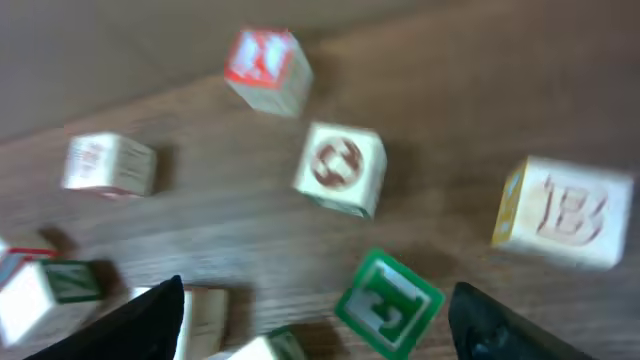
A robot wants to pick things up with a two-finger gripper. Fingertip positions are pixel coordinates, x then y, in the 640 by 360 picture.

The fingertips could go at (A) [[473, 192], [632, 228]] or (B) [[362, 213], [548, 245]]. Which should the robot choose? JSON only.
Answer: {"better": "A", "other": "finger_hits_object"}

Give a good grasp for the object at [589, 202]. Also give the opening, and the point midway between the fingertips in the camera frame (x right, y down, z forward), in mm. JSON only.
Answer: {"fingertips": [[474, 201], [625, 242]], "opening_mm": 56, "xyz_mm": [97, 18, 136]}

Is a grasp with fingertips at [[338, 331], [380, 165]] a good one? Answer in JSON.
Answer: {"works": false, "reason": "finger_hits_object"}

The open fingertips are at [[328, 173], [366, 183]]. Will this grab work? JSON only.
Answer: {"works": false, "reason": "too_narrow"}

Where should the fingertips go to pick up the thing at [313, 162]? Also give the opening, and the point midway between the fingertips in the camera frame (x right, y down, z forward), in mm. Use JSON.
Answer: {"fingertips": [[297, 167], [402, 190]], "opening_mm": 56, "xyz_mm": [15, -1, 166]}

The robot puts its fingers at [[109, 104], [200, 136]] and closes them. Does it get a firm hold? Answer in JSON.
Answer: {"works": false, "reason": "misses"}

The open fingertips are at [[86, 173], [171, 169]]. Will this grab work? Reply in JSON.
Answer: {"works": true}

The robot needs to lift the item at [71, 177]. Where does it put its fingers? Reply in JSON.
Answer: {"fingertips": [[100, 216], [154, 132]]}

